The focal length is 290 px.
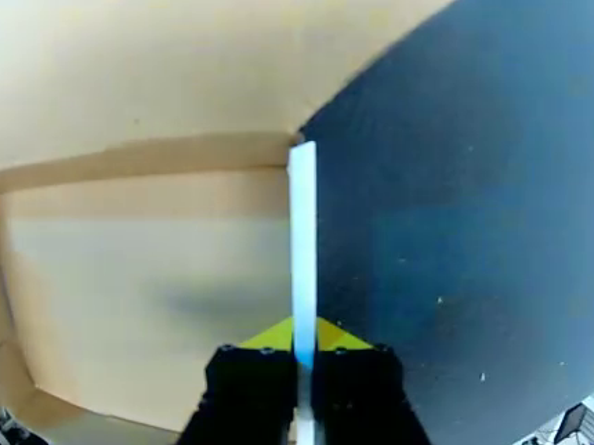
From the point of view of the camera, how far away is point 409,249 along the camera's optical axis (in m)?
0.110

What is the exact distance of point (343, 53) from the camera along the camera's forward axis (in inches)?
3.99

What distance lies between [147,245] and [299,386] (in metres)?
0.080

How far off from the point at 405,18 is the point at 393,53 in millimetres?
22

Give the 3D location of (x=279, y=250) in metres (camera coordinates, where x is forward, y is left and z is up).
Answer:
(0.108, 0.006, -0.011)

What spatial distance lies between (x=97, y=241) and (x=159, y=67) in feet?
0.268

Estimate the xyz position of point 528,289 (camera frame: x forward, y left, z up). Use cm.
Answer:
(11.3, -12.1, -3.7)

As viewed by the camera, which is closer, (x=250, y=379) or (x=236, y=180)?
(x=250, y=379)

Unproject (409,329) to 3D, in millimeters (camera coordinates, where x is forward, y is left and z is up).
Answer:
(113, -49, -47)

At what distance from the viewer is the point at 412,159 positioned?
10.6cm

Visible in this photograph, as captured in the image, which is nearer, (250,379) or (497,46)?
(250,379)

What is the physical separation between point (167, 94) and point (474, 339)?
0.587ft

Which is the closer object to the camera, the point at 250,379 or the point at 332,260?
the point at 250,379

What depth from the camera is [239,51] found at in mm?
101

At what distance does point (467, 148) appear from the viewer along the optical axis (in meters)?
0.105

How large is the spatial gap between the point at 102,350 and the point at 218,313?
7.5 cm

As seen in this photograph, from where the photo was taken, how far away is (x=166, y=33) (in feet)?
0.324

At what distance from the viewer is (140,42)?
0.325ft

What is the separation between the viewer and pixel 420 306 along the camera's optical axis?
112mm

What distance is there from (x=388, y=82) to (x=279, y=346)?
0.343ft

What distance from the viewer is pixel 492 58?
0.331 feet
